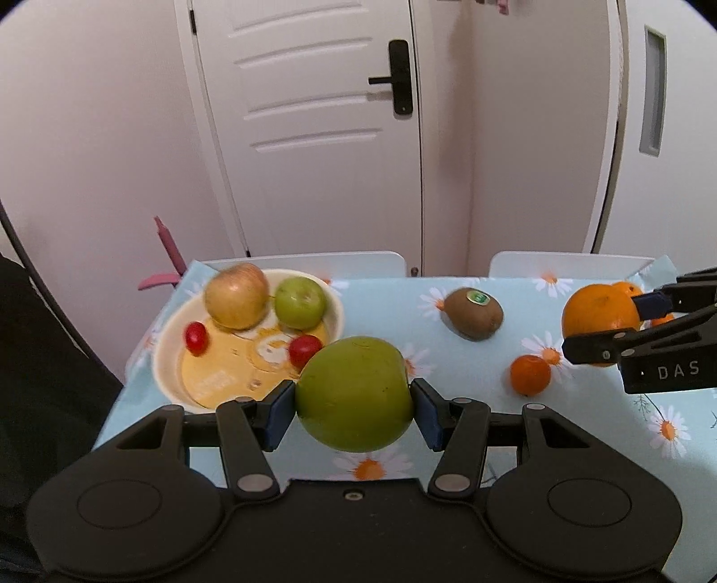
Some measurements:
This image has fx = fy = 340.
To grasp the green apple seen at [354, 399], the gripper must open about 4.7 centimeters.
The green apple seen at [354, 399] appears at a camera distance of 12.4 centimeters.
